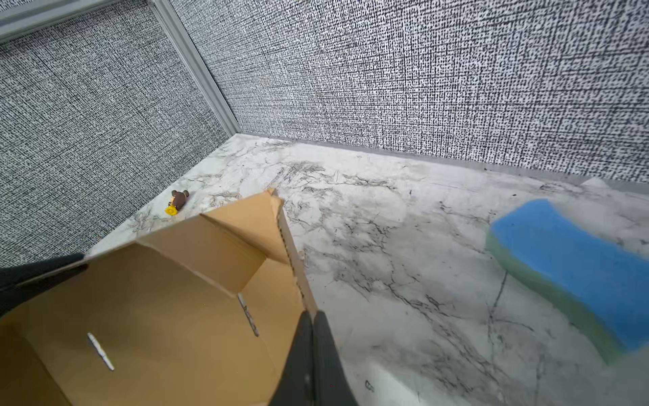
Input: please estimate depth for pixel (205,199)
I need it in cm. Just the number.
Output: 51.2
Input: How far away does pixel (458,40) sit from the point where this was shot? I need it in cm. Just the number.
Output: 27.6
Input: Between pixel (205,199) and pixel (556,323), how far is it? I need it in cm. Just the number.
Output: 55.6
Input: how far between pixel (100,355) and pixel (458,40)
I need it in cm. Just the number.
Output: 46.2
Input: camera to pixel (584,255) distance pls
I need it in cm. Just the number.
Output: 17.7
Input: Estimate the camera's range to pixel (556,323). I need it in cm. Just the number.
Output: 18.0
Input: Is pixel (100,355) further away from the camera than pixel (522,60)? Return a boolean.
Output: False
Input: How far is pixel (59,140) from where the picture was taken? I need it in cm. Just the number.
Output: 51.8
